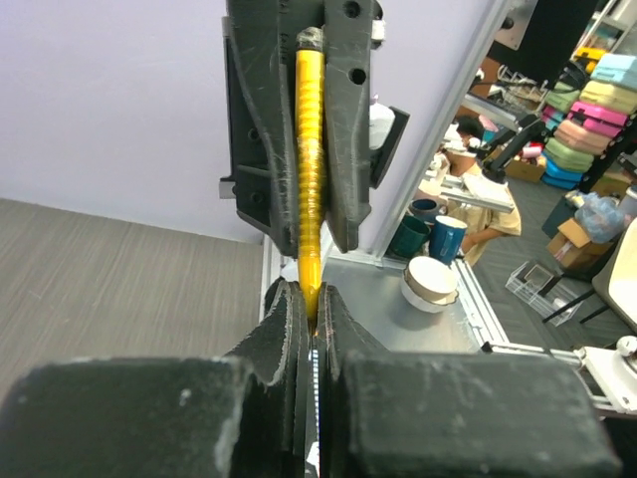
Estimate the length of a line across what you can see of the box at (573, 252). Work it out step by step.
True size ~ 31.3 cm
Opposite edges: (564, 268), (586, 233)
Apparent size = sqrt((586 - 564)**2 + (268 - 233)**2) = 41 px
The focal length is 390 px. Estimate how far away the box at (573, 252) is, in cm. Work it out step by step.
Depth = focal length * true size / apparent size = 390 * 31.3 / 41 = 297.7 cm
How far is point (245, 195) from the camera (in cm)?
18.9
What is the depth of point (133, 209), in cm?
88.8
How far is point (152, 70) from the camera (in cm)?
71.1
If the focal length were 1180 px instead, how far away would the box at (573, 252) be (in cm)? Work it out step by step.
Depth = focal length * true size / apparent size = 1180 * 31.3 / 41 = 900.8 cm
